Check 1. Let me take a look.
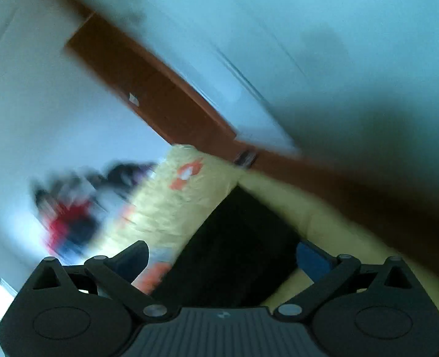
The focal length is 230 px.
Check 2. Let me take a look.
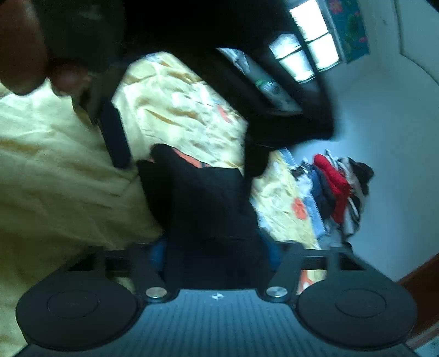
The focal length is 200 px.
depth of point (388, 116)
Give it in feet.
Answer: It's about 6.7 feet away.
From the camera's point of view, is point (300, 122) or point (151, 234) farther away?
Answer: It would be point (151, 234).
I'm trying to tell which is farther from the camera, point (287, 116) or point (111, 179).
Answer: The more distant is point (111, 179).
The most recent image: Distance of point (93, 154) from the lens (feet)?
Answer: The depth is 0.4 feet.
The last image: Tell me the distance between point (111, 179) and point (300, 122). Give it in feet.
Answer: I'd say 0.4 feet.
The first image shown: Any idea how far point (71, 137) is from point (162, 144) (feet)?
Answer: Around 3.7 feet, point to point.
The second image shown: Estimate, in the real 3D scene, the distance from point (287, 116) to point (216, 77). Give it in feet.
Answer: Approximately 0.1 feet.
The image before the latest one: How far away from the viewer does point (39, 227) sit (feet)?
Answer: Roughly 7.3 feet.
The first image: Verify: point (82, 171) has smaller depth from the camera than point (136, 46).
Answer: no
